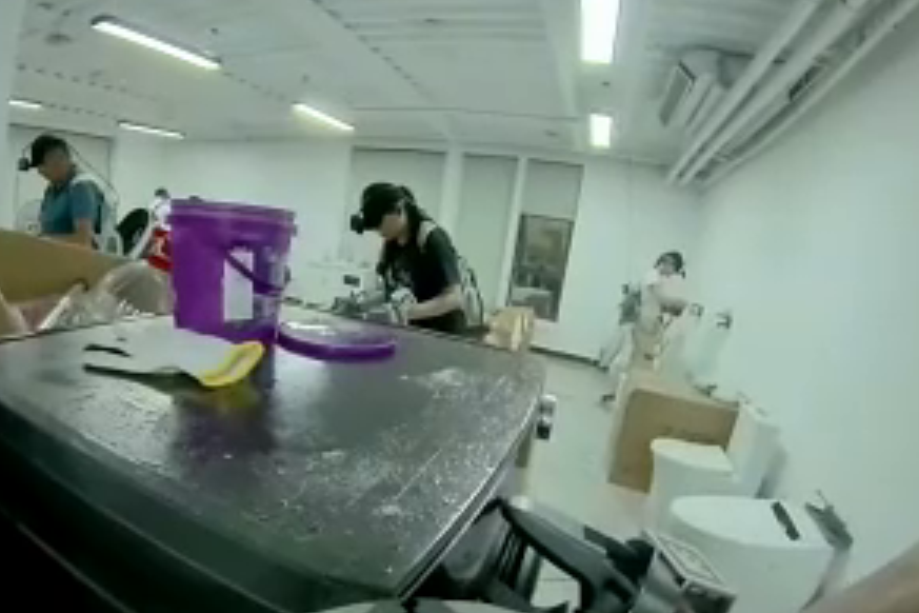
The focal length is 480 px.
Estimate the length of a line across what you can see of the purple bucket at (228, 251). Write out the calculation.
True span: about 13.8 cm
Opposite edges: (173, 266), (286, 276)
Apparent span = sqrt((286 - 173)^2 + (276 - 266)^2) = 113 px
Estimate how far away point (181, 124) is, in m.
4.610
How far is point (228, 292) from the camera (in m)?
0.543
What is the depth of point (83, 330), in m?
0.526
